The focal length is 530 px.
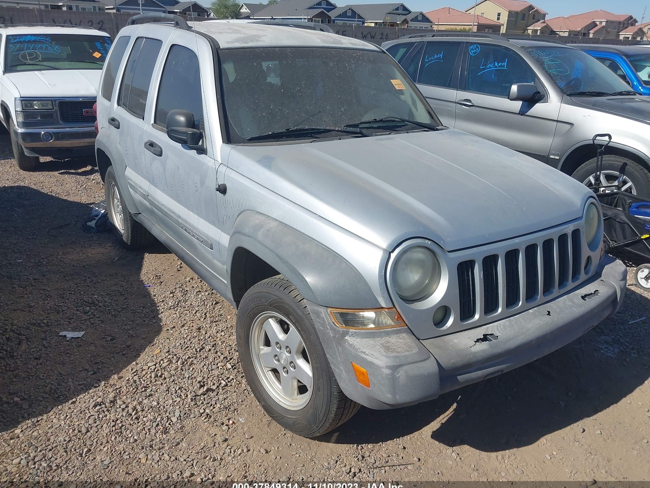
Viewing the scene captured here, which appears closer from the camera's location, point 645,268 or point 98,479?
point 98,479

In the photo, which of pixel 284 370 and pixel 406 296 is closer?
pixel 406 296

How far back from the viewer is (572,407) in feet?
10.2

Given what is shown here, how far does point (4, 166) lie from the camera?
328 inches

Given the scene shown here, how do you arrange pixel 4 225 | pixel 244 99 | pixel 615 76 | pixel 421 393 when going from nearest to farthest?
pixel 421 393, pixel 244 99, pixel 4 225, pixel 615 76

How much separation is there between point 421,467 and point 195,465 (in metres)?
1.13

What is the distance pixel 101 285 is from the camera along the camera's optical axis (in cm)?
447

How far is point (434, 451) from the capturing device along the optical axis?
9.11ft

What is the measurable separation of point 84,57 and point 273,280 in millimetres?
8067

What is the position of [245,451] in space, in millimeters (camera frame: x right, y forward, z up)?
(-413, 2753, -1069)

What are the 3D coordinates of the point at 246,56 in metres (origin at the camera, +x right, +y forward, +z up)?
(-0.51, 3.45, 1.21)

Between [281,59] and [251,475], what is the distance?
253 centimetres

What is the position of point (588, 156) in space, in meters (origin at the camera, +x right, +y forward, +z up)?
(2.84, 5.76, 0.94)

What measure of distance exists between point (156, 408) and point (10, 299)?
194cm

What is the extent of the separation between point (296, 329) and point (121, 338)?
1735 millimetres

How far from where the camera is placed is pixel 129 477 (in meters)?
2.57

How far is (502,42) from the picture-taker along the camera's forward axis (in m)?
6.59

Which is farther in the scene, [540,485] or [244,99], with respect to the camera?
[244,99]

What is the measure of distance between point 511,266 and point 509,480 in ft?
3.41

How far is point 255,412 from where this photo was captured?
3050 millimetres

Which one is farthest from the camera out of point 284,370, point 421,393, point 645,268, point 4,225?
point 4,225

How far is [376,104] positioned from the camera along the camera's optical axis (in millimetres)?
3766

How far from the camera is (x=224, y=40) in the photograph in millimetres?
3514
